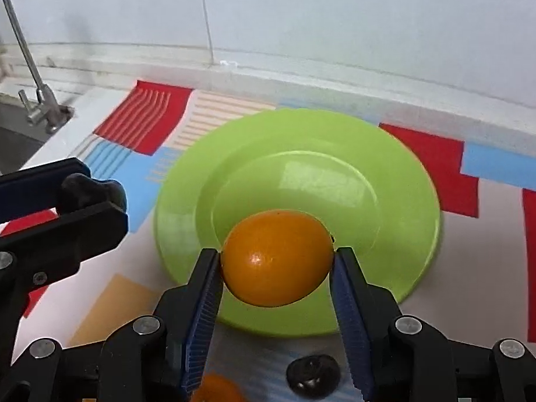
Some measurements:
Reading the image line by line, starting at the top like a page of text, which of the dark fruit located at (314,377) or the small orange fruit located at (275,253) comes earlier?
the small orange fruit
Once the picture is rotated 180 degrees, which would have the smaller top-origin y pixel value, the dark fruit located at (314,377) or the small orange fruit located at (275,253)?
the dark fruit
